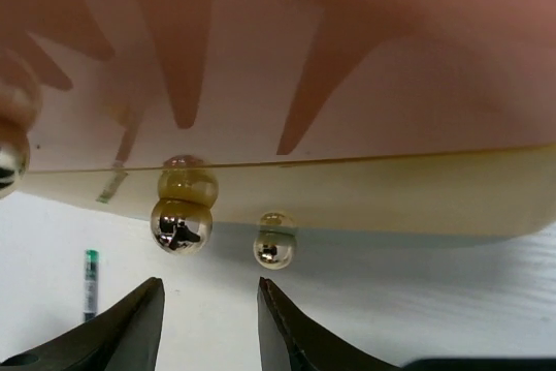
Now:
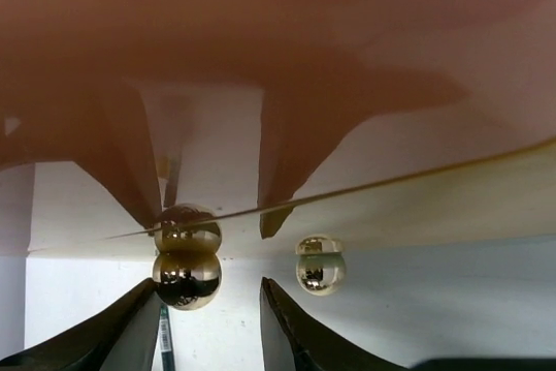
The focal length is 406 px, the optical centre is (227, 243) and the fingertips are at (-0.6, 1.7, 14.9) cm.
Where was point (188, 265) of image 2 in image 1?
[186, 216]
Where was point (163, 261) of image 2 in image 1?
[164, 208]
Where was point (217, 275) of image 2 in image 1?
[208, 231]
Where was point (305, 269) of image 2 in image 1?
[263, 243]
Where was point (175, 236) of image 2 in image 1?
[180, 184]
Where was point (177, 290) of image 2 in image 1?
[174, 239]
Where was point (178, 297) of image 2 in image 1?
[176, 243]
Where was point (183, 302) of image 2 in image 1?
[178, 247]
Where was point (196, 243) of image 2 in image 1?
[197, 195]
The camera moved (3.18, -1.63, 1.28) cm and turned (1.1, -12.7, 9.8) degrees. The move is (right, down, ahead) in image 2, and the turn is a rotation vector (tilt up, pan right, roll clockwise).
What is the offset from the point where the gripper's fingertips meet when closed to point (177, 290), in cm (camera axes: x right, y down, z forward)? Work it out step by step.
Same point in image 1: (174, 239)
Lens distortion: small
With the camera's turn undone = (174, 239) rotated by (-1.1, 12.7, -9.8) degrees = (265, 248)
Shift in x = 265 - 177 = 88 px
Pixels from centre = 265 - 227 = 38 px
Depth = (focal length × move right - pixels from centre × move ahead) / shift = (406 × 3.18 - 38 × 1.28) / 88 = (1291.08 - 48.64) / 88 = 1242.44 / 88 = 14.1 cm
Right of the camera = (x - centre x) × depth / focal length = (177 - 227) × 14.1 / 406 = -1.7 cm
Down from the camera = (y - centre y) × depth / focal length = (290 - 243) × 14.1 / 406 = 1.6 cm
Offset = (right, down, depth) - fingertips = (-1.7, 1.6, 14.1) - (-0.6, 1.7, 14.9) = (-1.1, -0.1, -0.8) cm
If I closed now, would that point be between the fingertips? yes
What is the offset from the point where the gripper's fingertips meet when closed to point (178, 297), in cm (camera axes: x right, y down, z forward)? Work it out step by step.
Same point in image 1: (176, 243)
Lens distortion: small
With the camera's turn undone = (176, 243) rotated by (-1.1, 12.7, -9.8) degrees = (267, 252)
Shift in x = 267 - 178 = 89 px
Pixels from centre = 267 - 227 = 40 px
Depth = (focal length × move right - pixels from centre × move ahead) / shift = (406 × 3.18 - 40 × 1.28) / 89 = (1291.08 - 51.2) / 89 = 1239.88 / 89 = 13.9 cm
Right of the camera = (x - centre x) × depth / focal length = (178 - 227) × 13.9 / 406 = -1.7 cm
Down from the camera = (y - centre y) × depth / focal length = (297 - 243) × 13.9 / 406 = 1.8 cm
Offset = (right, down, depth) - fingertips = (-1.7, 1.8, 13.9) - (-0.6, 1.7, 14.9) = (-1.1, 0.1, -1.0) cm
If I closed now, would that point be between the fingertips? yes
